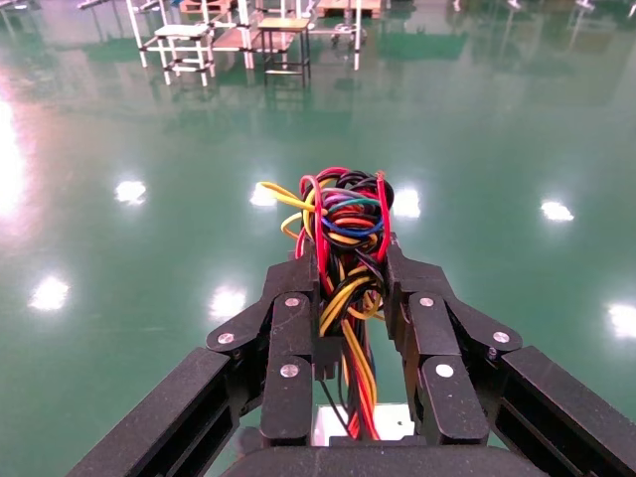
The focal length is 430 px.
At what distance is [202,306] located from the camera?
167.6cm

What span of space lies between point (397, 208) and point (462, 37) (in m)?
3.534

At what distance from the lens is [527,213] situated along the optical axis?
2.208m

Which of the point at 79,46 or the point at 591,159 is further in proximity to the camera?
the point at 79,46

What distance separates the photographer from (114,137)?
2762 millimetres

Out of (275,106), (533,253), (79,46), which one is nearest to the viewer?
(533,253)

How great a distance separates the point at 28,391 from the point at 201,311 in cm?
59.7

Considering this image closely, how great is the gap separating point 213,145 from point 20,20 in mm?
4049

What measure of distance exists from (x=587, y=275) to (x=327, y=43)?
3.597 metres

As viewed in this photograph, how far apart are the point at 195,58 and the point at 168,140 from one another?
5.265ft

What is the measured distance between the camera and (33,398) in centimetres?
135.7

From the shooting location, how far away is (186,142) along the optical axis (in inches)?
107.79

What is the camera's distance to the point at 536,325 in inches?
64.39

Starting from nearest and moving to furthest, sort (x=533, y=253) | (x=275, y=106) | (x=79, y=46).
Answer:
(x=533, y=253), (x=275, y=106), (x=79, y=46)

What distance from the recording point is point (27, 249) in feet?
6.268

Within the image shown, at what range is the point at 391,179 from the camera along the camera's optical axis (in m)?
2.440

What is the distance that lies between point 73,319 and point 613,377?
1.945m

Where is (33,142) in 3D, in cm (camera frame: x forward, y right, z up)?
(268.9, -177.1, 59.7)

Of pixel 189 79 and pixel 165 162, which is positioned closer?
pixel 165 162

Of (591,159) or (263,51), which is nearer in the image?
(591,159)

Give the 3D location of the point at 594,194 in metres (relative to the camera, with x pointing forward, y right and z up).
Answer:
(2.362, 1.522, 0.243)

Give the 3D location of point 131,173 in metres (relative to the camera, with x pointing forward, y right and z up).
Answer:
(2.426, -1.042, 0.364)

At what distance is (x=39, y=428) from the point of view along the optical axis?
1285 mm
